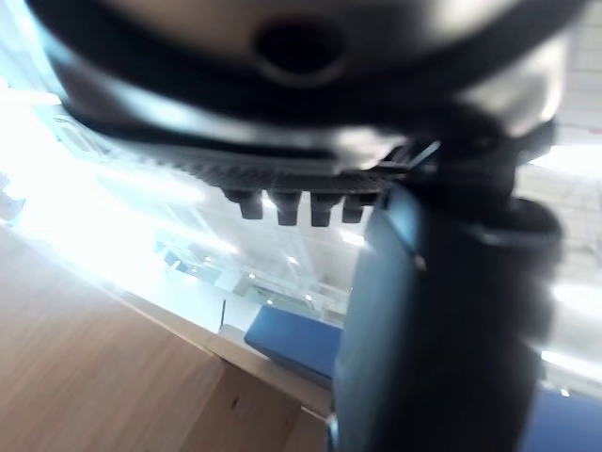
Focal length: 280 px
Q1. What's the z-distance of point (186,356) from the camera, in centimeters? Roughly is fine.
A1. Measured from the camera, point (186,356) is 31 cm away.

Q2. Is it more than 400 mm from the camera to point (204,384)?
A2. no

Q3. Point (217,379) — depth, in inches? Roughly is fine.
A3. Point (217,379) lies at roughly 12 in from the camera.

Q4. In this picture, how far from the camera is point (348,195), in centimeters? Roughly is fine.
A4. The z-distance from the camera to point (348,195) is 9 cm.

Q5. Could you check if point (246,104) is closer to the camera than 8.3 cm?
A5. yes

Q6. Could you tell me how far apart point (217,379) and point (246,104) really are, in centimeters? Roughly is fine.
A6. Point (246,104) lies at a distance from point (217,379) of about 32 cm.

